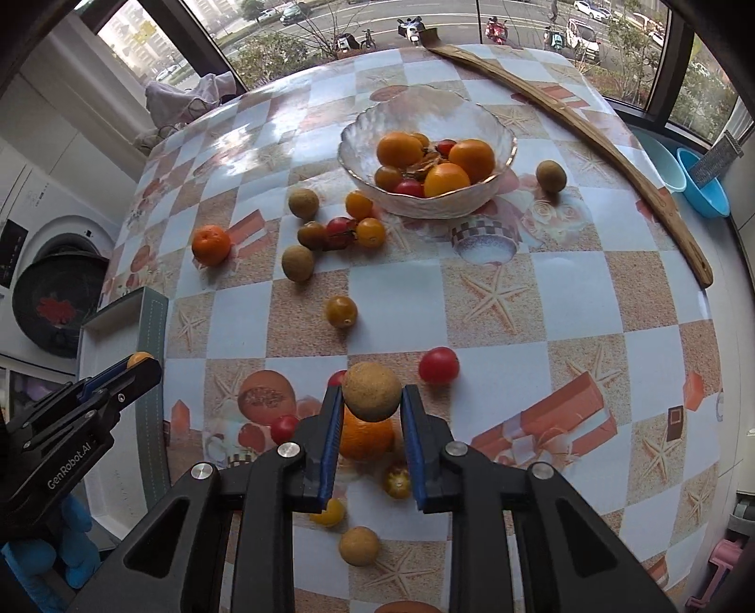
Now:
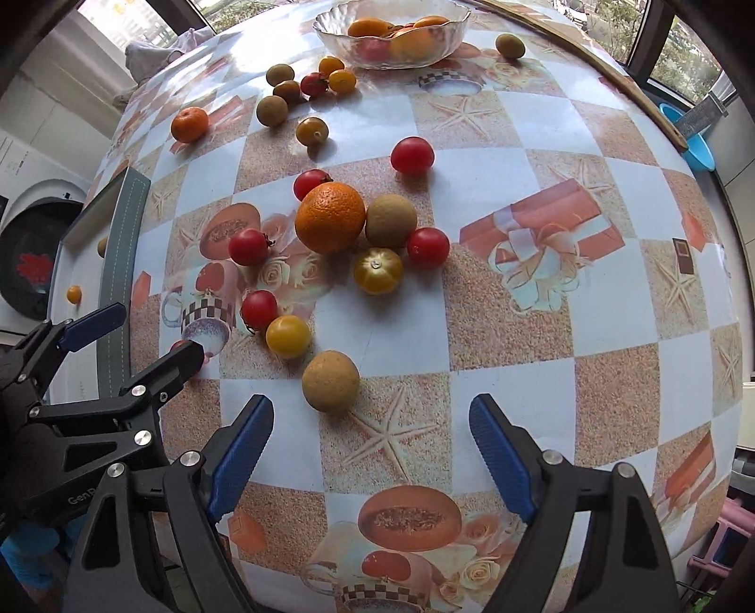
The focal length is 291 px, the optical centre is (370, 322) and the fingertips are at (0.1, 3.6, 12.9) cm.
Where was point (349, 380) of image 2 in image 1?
[373, 551]
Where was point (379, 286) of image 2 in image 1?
[400, 496]
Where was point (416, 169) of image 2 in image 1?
[441, 382]
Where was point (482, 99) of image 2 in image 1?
[516, 268]
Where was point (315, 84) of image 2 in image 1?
[343, 234]
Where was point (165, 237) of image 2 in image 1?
[199, 376]
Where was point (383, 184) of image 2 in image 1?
[410, 386]
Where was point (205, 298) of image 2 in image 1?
[248, 454]
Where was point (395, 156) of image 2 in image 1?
[422, 368]
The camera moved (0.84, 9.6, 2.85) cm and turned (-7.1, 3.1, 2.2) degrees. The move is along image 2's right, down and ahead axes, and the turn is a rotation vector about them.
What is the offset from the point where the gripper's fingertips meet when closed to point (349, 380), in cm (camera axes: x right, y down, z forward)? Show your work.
Match in image 1: (373, 551)
Lens distortion: too large to triangulate
Depth ≈ 12.2 cm
Right of the camera = (x - centre x) × depth / focal length = (349 - 370) × 12.2 / 291 = -0.9 cm
Down from the camera = (y - centre y) × depth / focal length = (380 - 322) × 12.2 / 291 = 2.4 cm
From the fingertips = (right, down, depth) - fingertips = (-0.9, 2.4, 12.2) - (0.1, 3.6, 12.9) = (-1.0, -1.2, -0.7) cm
Would closing now pinch that exact spot? maybe
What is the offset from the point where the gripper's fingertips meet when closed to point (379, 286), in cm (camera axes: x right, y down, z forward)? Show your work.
Match in image 1: (400, 496)
Lens distortion: too large to triangulate
Depth ≈ 12.6 cm
Right of the camera = (x - centre x) × depth / focal length = (379 - 370) × 12.6 / 291 = 0.4 cm
Down from the camera = (y - centre y) × depth / focal length = (286 - 322) × 12.6 / 291 = -1.6 cm
From the fingertips = (right, down, depth) - fingertips = (0.4, -1.6, 12.6) - (0.1, 3.6, 12.9) = (0.3, -5.2, -0.3) cm
Would closing now pinch that exact spot? no
